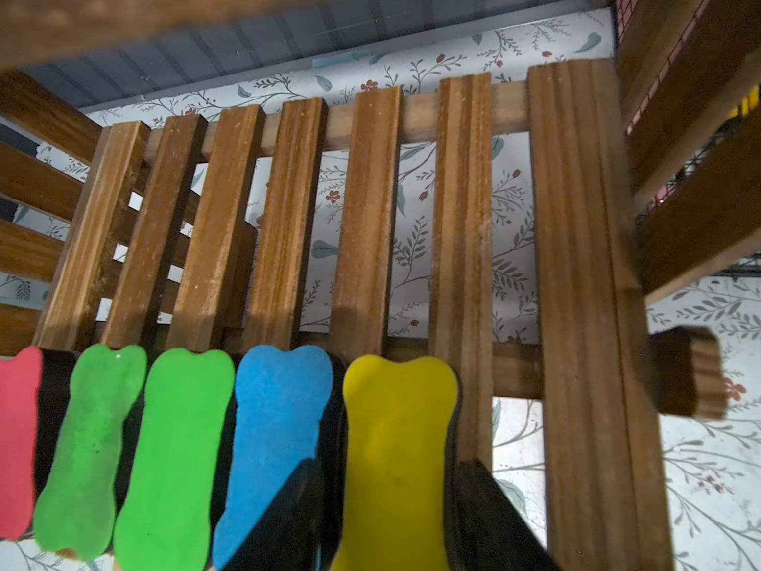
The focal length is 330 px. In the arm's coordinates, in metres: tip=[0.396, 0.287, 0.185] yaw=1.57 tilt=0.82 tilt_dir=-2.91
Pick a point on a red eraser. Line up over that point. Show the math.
Red eraser: pixel (1, 497)
Where the gripper would land: (395, 475)
Offset right in the picture: about -0.161 m
Offset up in the picture: about -0.015 m
Picture right, in the arm's axes = (cos(yaw), sin(yaw)) = (cos(1.57), sin(1.57)) = (0.001, 1.000)
Picture up, in the arm's axes = (-sin(yaw), cos(yaw)) = (-1.000, 0.001)
Move = offset right * picture right + offset up * picture up = -0.161 * (0.001, 1.000) + (-0.015) * (-1.000, 0.001) = (0.015, -0.161) m
Target = tip + move = (0.396, 0.287) + (0.015, -0.161) = (0.411, 0.126) m
Length of the move = sqrt(0.015^2 + (-0.161)^2) = 0.162 m
Already lined up (within 0.02 m)? 0.162 >= 0.02, so no
